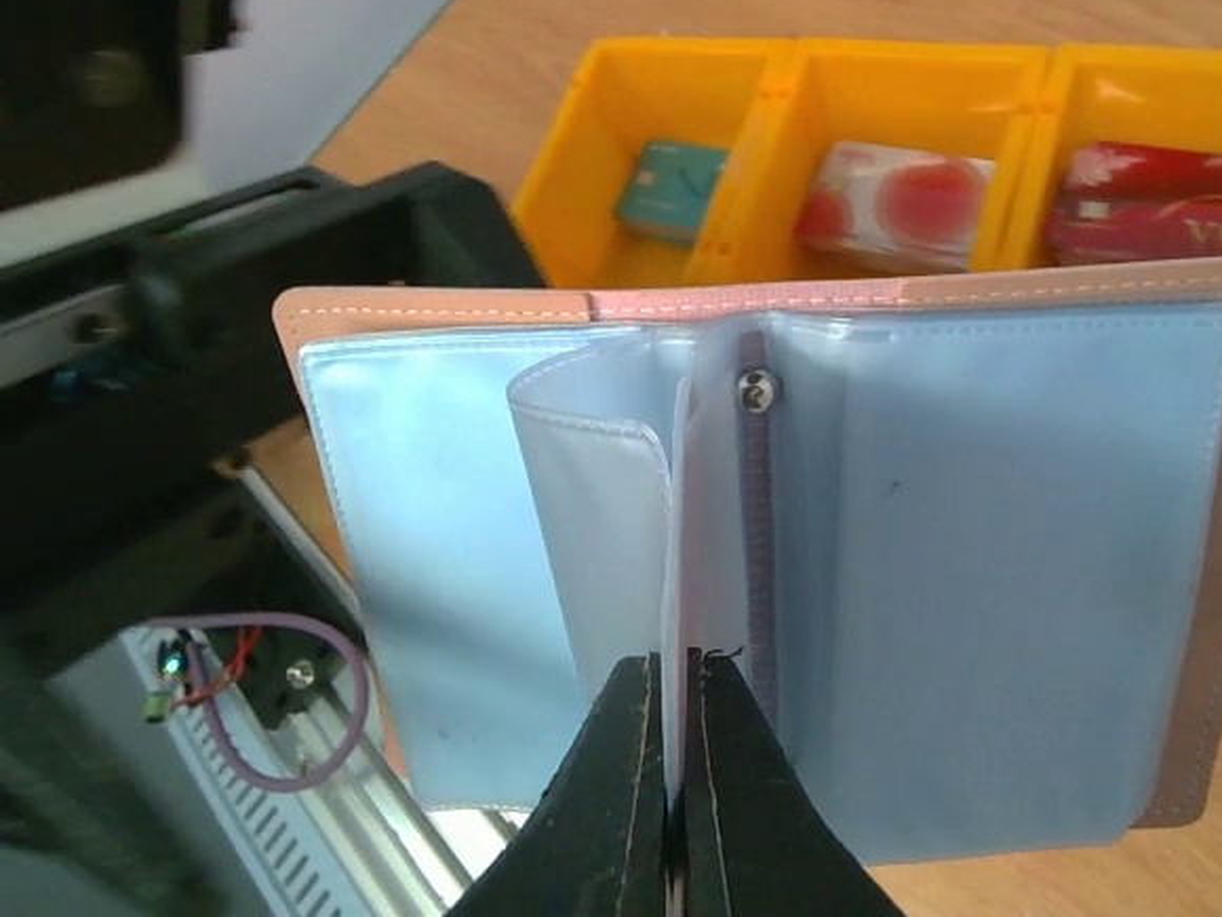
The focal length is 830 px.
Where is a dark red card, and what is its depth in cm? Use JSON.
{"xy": [1170, 211], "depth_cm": 35.4}
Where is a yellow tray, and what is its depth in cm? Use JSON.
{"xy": [791, 57], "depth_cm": 40.3}
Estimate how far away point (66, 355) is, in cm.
14.3
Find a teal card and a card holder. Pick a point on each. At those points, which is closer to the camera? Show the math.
Teal card: pixel (671, 184), depth: about 47.6 cm
Card holder: pixel (991, 538), depth: about 12.0 cm
Compare the depths: 12.0 < 47.6
Closer to the camera: card holder
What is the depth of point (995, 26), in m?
0.466
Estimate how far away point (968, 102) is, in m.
0.387
